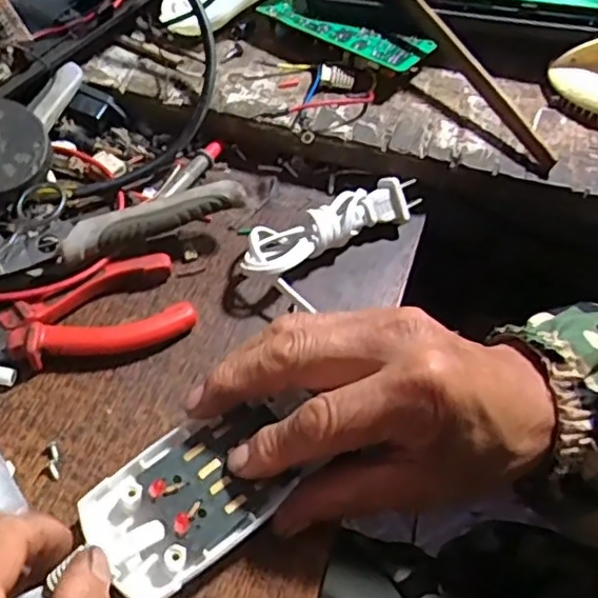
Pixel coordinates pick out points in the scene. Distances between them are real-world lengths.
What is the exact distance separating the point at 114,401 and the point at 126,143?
0.18m

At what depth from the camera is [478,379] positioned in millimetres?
266

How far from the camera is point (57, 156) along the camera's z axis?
389 millimetres

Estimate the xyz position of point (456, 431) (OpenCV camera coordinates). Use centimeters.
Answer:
(5.9, 5.0, 25.7)

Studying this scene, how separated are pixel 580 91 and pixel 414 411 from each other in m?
0.27

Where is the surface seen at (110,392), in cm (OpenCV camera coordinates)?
(-9.1, 4.4, 31.5)

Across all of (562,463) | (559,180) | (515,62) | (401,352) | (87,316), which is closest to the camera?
(401,352)

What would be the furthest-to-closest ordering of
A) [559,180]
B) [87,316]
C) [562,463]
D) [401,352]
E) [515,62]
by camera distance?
[515,62] > [559,180] > [87,316] > [562,463] > [401,352]

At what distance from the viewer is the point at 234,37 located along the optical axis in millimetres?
445

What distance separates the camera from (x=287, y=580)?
272 millimetres

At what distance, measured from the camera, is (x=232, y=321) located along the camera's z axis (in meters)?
0.34

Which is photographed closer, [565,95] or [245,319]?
[245,319]

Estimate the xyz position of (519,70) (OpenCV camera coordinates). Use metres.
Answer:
(0.145, -0.151, 0.435)

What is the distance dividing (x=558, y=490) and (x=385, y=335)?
118 millimetres

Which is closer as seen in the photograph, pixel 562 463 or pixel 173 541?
pixel 173 541

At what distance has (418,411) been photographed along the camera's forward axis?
0.811 feet

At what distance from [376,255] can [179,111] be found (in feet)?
0.50

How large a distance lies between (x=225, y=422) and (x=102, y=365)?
0.07 meters

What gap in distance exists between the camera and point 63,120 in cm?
40.1

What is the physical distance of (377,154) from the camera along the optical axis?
1.289ft

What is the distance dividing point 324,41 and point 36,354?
0.26m

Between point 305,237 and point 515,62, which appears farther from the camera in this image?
point 515,62

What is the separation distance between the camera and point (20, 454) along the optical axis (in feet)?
0.96
